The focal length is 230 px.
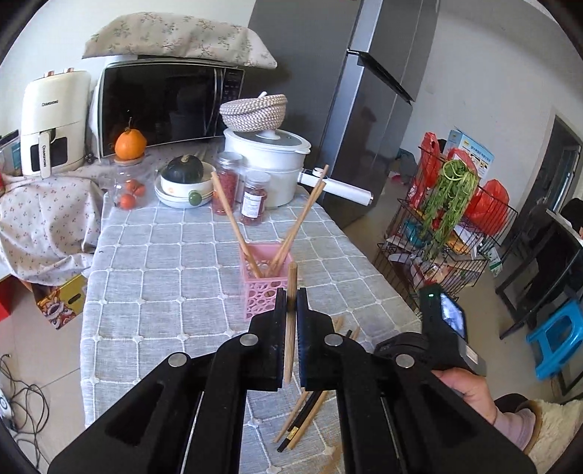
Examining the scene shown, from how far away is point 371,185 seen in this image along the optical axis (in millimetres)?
1205

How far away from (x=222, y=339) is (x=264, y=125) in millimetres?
482

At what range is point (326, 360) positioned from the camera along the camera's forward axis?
7.2 centimetres

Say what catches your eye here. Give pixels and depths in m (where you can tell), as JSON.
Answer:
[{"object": "checked grey tablecloth", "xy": [163, 279], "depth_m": 0.361}, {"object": "bowl", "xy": [175, 189], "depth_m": 0.488}, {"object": "microwave", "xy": [167, 104], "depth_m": 0.495}, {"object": "pink lattice holder", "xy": [265, 290], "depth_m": 0.305}, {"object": "wire rack", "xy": [453, 234]}, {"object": "white pot", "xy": [271, 160], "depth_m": 0.523}]

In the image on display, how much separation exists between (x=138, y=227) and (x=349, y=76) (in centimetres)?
73.6

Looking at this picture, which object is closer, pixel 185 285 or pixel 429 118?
pixel 185 285

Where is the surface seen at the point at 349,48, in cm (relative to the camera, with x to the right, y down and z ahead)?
(18.5, -61.1, 53.6)

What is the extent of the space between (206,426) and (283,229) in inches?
20.96

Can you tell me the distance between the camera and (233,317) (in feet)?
1.121

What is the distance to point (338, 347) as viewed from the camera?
7.3cm

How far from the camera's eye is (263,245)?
349 mm

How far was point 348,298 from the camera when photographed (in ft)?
1.408

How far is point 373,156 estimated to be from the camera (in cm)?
99.8

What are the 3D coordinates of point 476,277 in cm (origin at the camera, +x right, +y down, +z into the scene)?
(65.6, 14.1, 60.8)

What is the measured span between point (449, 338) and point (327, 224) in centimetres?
49.1

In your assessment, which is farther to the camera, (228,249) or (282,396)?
(228,249)

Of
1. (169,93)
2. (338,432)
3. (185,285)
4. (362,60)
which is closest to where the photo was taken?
(338,432)

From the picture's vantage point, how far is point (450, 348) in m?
0.149
